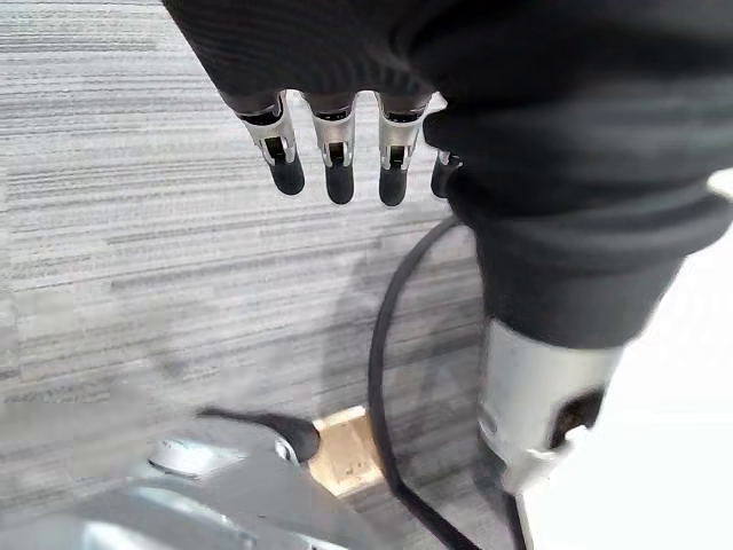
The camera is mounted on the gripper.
Guess how far the floor at pixel (139,228) is from the lens. In inches, please. approx. 21.2 in
Give me the depth of point (144,394). In inches, please. approx. 19.6 in
